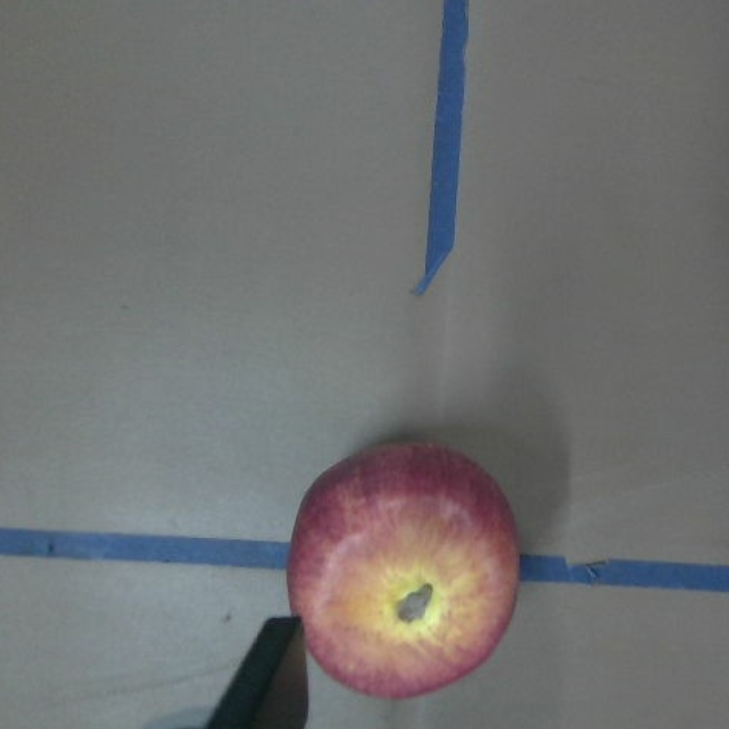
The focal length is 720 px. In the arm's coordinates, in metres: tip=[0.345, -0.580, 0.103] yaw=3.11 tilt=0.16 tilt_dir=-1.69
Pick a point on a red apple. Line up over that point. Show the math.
Red apple: at (403, 558)
Where the gripper would land: (504, 573)
Offset right in the image ≈ -0.030 m
Offset up in the image ≈ 0.006 m
Image right, in the arm's axes = (cos(yaw), sin(yaw)) = (cos(3.11), sin(3.11)) = (-1.000, 0.032)
Image up, in the arm's axes = (-sin(yaw), cos(yaw)) = (-0.032, -1.000)
Move = offset right × image right + offset up × image up = -0.030 × (-1.000, 0.032) + 0.006 × (-0.032, -1.000) = (0.030, -0.007) m
New position = tip + move = (0.345, -0.580) + (0.030, -0.007) = (0.375, -0.587) m
Distance to move = √(0.030² + (-0.007)²) = 0.031 m
Lined up before the move (within 0.02 m)? 0.031 ≥ 0.02, so no
